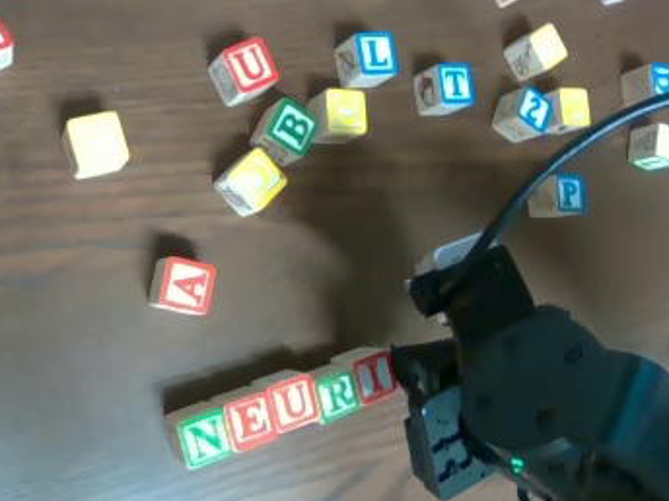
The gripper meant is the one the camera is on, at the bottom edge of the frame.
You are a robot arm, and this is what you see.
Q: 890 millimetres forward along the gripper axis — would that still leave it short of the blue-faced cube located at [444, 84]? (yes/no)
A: No.
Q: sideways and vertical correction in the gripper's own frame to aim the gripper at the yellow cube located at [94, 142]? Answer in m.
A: The gripper should go 0.094 metres left and 0.029 metres down.
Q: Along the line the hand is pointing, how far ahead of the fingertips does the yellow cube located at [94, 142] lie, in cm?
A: 28.5 centimetres or so.
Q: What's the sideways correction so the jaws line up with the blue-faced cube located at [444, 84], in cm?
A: Roughly 13.6 centimetres right.
